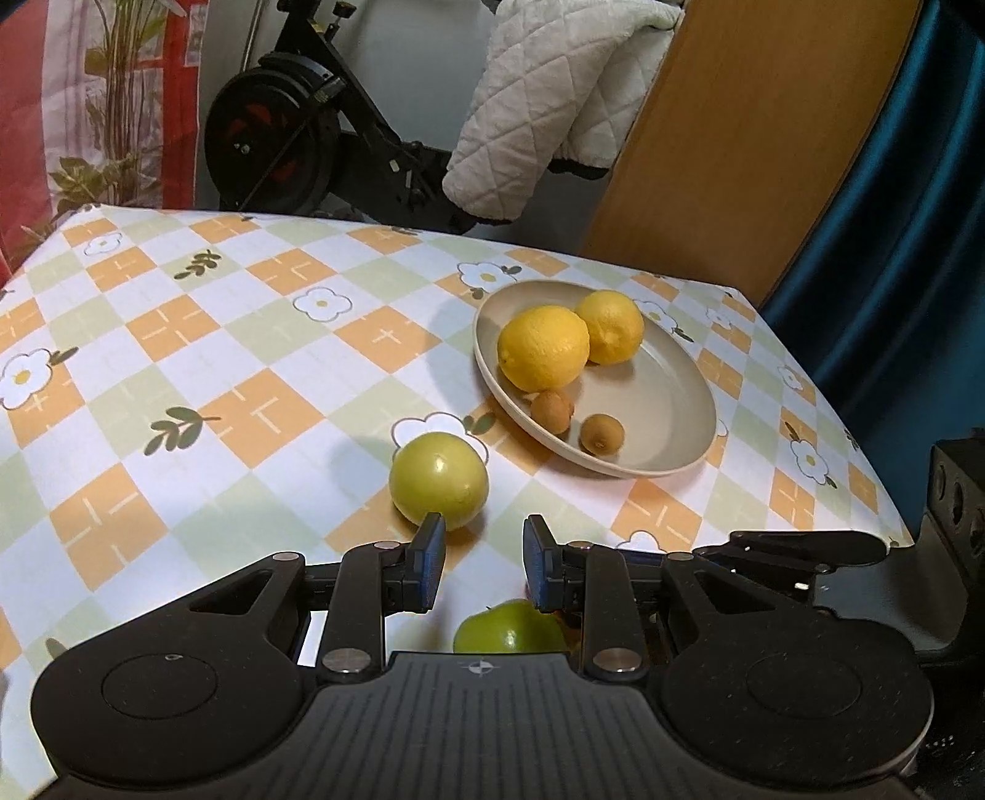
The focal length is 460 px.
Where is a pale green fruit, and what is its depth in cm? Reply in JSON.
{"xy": [439, 471], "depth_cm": 20.4}
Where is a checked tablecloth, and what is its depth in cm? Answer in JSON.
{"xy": [185, 345], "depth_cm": 25.7}
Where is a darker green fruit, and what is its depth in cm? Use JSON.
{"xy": [508, 628], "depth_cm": 15.7}
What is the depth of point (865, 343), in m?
0.503
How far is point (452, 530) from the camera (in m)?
0.233
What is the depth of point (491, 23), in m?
0.882
